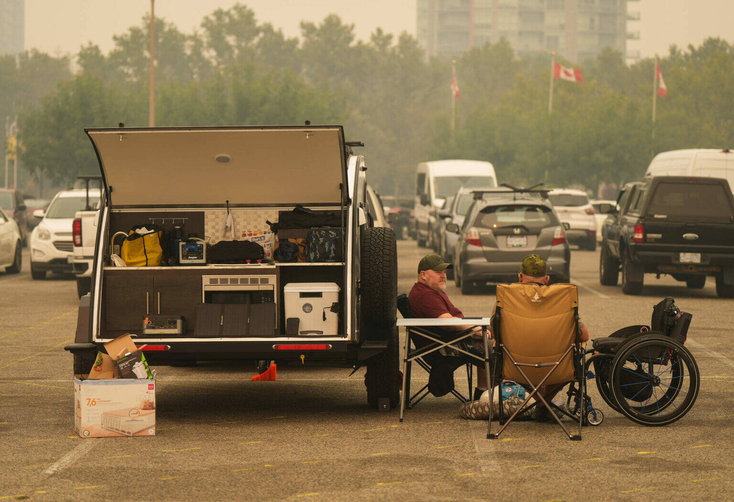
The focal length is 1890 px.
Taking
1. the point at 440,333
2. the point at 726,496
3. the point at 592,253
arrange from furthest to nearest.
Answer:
the point at 592,253 → the point at 440,333 → the point at 726,496

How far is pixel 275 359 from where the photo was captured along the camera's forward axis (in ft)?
45.3

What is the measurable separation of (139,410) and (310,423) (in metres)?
1.46

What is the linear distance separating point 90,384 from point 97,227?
7.27 feet

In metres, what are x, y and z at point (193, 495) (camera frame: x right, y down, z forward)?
(-0.94, 1.32, 10.25)

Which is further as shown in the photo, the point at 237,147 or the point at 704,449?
the point at 237,147

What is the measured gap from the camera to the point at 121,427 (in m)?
12.9

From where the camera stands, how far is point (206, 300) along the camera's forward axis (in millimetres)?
14780

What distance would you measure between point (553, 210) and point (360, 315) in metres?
18.1

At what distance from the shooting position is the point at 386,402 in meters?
14.5

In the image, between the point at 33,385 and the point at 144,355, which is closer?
the point at 144,355

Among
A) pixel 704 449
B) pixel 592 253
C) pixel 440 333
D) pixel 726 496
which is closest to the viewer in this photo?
pixel 726 496

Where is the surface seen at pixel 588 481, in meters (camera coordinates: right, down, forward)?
(1.25, 1.31, 10.73)

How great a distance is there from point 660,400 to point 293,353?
105 inches

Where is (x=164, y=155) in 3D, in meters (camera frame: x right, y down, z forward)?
(-1.58, -0.74, 14.81)

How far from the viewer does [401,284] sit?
3486 centimetres

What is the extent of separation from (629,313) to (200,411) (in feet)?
43.1

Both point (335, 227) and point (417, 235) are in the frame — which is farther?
point (417, 235)

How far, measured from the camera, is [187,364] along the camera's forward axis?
1740 centimetres

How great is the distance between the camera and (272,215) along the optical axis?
51.4 ft

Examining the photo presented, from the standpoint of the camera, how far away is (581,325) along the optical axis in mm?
13084

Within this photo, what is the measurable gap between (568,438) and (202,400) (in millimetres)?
3896

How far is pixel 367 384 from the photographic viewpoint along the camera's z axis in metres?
14.6
